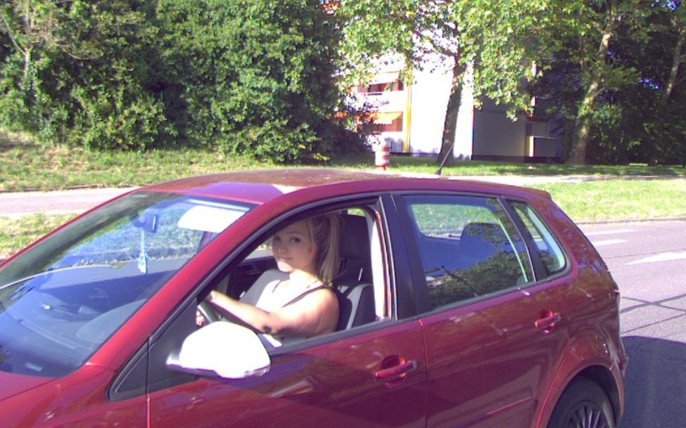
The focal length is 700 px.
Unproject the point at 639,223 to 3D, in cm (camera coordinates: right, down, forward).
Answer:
(679, 19, 1633)

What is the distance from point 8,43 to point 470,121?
31.2 meters

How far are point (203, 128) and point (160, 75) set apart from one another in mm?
2095

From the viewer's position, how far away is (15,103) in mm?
18290

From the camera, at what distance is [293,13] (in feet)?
74.7

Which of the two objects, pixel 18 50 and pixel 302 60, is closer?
pixel 18 50

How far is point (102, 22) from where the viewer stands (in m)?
19.7

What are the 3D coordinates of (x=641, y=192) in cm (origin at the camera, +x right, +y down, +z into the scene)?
(861, -62, 2052)

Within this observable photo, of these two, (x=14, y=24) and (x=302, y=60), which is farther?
(x=302, y=60)

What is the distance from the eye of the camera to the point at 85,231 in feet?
9.60

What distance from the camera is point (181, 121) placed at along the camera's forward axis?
2157 cm

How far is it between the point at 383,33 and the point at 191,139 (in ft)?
22.1

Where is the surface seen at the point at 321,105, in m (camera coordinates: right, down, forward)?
(-0.74, -3.59, 23.58)

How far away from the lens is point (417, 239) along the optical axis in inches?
164

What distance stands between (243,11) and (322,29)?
2.81m

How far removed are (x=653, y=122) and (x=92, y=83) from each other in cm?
3143

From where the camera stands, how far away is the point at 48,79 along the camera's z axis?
19418 mm

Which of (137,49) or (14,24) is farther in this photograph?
(137,49)

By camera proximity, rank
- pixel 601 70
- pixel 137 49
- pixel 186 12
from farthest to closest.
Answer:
pixel 601 70, pixel 186 12, pixel 137 49

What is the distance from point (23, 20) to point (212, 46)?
558cm

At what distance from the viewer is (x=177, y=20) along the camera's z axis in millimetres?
21883

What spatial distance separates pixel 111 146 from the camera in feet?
64.4

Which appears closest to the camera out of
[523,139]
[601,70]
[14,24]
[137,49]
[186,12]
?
[14,24]
